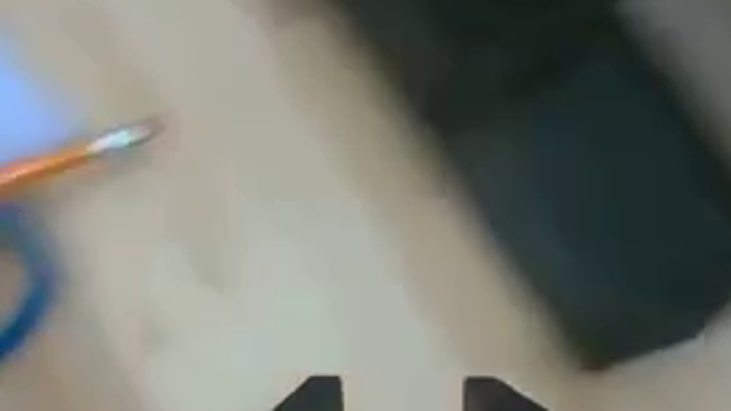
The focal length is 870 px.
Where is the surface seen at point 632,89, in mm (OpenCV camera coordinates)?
(101, -43, 340)

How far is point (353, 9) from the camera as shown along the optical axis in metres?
0.298

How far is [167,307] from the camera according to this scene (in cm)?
26.0

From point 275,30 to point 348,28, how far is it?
0.025 metres

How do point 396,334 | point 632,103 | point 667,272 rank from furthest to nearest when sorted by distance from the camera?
1. point 632,103
2. point 667,272
3. point 396,334

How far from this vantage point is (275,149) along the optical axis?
0.289m

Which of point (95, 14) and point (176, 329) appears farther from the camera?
point (95, 14)

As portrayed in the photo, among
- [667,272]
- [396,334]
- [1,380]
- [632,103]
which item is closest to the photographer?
[1,380]

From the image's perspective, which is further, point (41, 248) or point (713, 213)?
point (713, 213)

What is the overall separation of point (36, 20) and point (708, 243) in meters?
0.247

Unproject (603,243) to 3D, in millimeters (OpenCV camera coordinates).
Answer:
(83, 14, 312)

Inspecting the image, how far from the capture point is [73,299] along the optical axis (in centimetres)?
25.2

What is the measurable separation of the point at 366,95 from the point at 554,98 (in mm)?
73

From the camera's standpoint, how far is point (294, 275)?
276 millimetres

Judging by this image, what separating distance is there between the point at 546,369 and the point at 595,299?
2.9cm

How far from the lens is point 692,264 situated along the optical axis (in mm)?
320

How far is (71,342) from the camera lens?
24.8 cm

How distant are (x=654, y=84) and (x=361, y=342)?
0.159 metres

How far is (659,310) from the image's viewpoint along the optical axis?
0.304 metres

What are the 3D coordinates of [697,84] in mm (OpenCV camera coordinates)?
(123, -45, 335)

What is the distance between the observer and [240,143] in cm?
28.6

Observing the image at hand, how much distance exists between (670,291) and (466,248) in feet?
0.251

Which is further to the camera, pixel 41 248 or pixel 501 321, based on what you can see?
pixel 501 321
